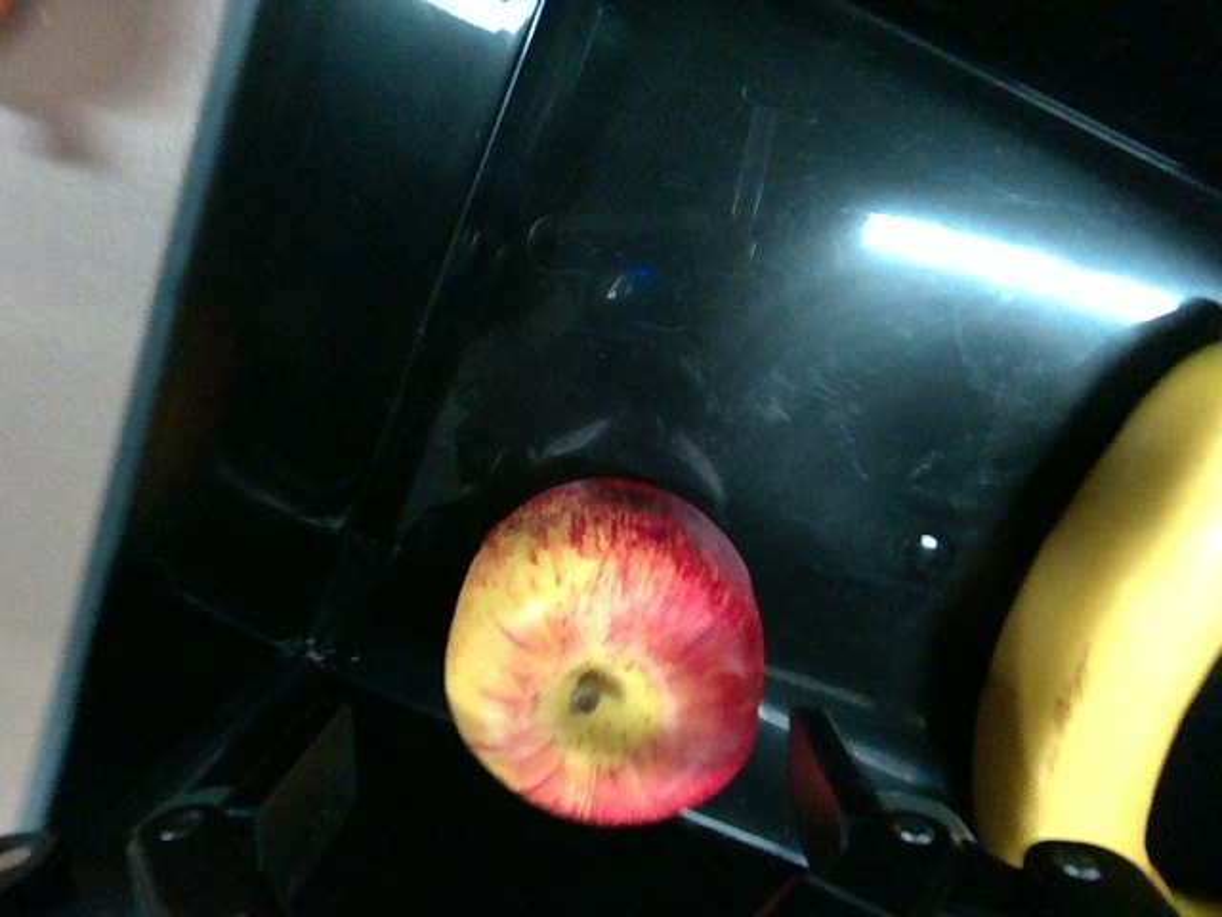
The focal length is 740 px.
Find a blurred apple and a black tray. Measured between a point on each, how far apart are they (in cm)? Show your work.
Blurred apple: pixel (604, 650), depth ≈ 14.5 cm
Black tray: pixel (993, 256), depth ≈ 18.3 cm
Offset in the image plane ≈ 13.0 cm
Depth offset = 18.3 - 14.5 = 3.8 cm
Total distance = √(offset in the image plane² + depth offset²) = √(13.0² + 3.8²) = 13.5 cm
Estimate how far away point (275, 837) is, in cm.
11.6
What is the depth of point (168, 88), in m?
0.184
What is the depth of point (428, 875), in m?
0.186
